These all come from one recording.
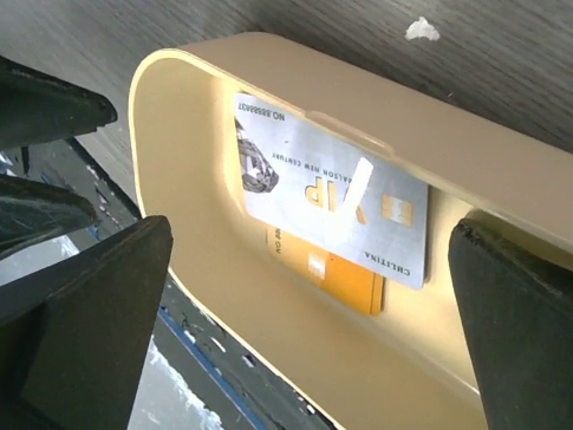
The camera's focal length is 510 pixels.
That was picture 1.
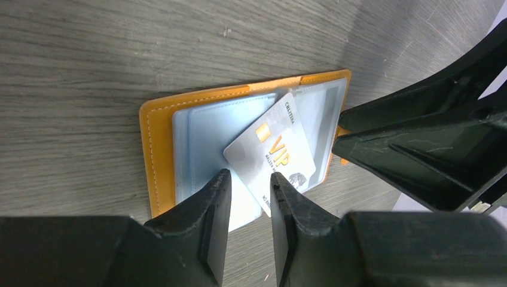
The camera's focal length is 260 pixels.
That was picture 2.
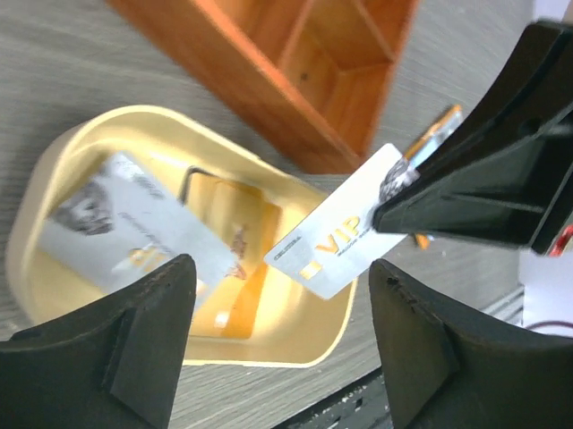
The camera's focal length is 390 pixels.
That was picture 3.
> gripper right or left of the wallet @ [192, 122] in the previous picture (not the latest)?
Right
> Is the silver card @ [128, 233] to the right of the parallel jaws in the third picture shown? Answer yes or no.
No
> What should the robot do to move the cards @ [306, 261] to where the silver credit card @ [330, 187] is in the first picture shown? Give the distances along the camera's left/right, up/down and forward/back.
0.01 m to the right; 0.03 m up; 0.03 m back
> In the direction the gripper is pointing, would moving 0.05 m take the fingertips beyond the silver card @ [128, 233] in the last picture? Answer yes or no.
Yes
